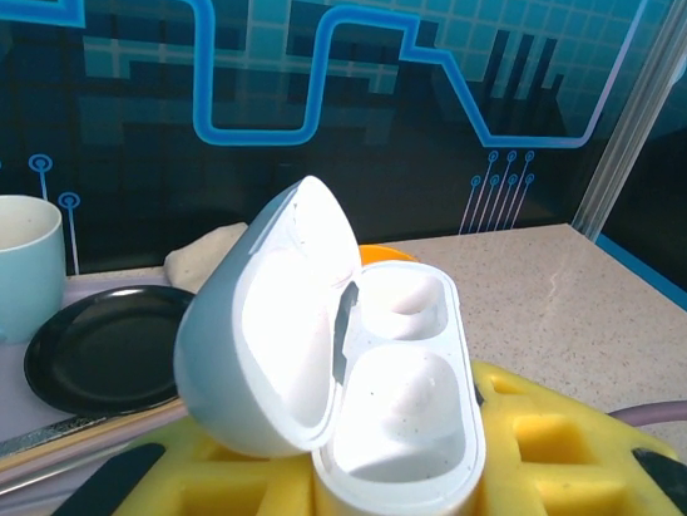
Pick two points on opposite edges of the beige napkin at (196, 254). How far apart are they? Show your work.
Physical span: about 7.5 cm
Endpoints: (173, 286), (218, 227)
Apparent span = sqrt((218 - 173)^2 + (286 - 227)^2) = 74 px
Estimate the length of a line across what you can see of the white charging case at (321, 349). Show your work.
Physical span: about 4.1 cm
Endpoints: (215, 271), (482, 469)
Apparent span = sqrt((482 - 215)^2 + (469 - 271)^2) = 332 px
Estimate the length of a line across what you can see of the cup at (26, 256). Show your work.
Physical span: about 12.1 cm
Endpoints: (26, 196), (26, 340)
Apparent span = 340 - 196 = 144 px
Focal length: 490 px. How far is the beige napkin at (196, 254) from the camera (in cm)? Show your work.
Depth = focal length * physical span / apparent span = 490 * 7.5 / 74 = 49.7 cm
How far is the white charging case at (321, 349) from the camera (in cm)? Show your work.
Depth = focal length * physical span / apparent span = 490 * 4.1 / 332 = 6.1 cm
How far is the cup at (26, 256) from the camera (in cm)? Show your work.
Depth = focal length * physical span / apparent span = 490 * 12.1 / 144 = 41.2 cm
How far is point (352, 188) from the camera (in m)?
0.614
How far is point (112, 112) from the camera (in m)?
0.440
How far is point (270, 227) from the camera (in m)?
0.071
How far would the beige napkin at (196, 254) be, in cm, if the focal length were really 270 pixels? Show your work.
Depth = focal length * physical span / apparent span = 270 * 7.5 / 74 = 27.4 cm
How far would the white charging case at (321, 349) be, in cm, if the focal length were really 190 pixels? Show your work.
Depth = focal length * physical span / apparent span = 190 * 4.1 / 332 = 2.3 cm
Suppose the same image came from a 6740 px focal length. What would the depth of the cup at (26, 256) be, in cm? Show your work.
Depth = focal length * physical span / apparent span = 6740 * 12.1 / 144 = 566.3 cm
